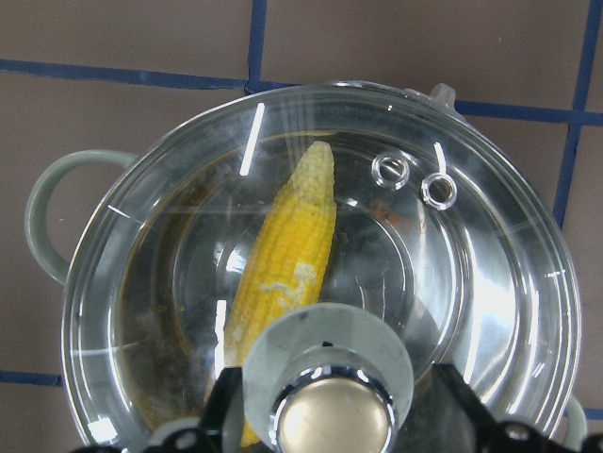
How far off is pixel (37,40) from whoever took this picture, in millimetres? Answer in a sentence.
The camera is 304 millimetres from pixel (37,40).
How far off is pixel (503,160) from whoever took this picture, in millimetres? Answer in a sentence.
The camera is 193 millimetres from pixel (503,160).
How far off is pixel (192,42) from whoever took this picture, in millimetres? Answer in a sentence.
The camera is 307 millimetres from pixel (192,42).
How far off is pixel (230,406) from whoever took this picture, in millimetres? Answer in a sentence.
The camera is 127 millimetres from pixel (230,406).
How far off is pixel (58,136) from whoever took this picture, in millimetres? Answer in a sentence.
The camera is 314 millimetres from pixel (58,136).
